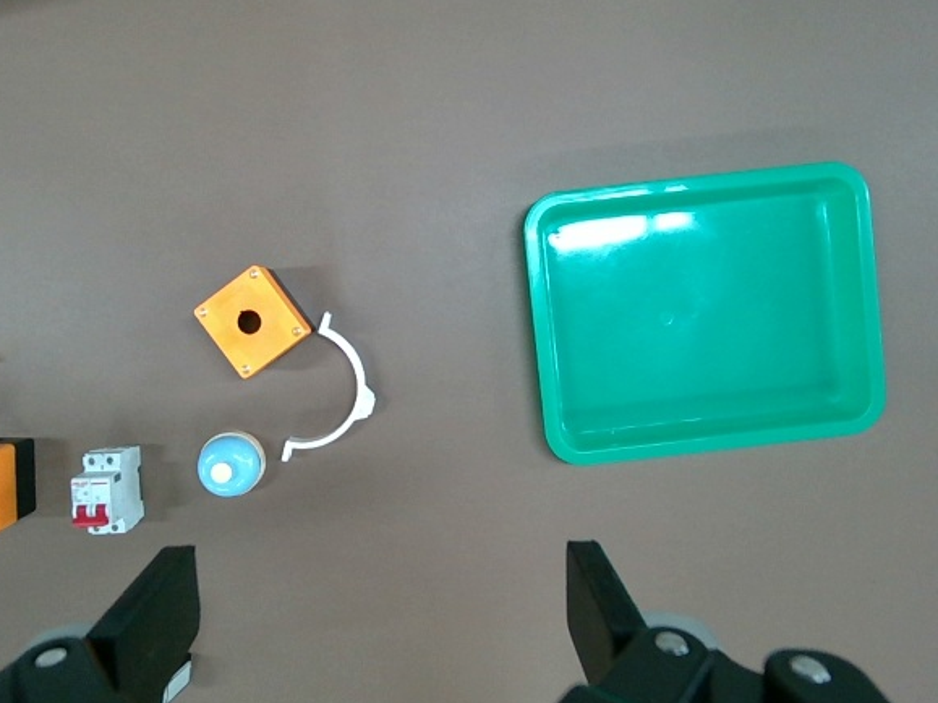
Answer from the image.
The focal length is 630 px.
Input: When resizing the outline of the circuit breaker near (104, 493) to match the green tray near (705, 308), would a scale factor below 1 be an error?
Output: yes
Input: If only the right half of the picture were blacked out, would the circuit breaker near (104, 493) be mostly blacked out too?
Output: no
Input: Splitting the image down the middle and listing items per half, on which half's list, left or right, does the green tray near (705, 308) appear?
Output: right
